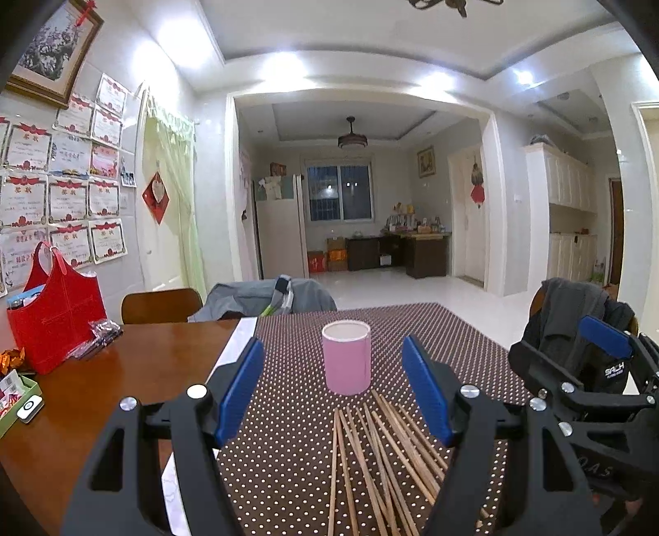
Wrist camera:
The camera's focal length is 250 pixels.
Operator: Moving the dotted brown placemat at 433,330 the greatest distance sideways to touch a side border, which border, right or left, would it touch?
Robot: Left.
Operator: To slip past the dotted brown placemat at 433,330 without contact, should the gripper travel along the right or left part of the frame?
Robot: Left.
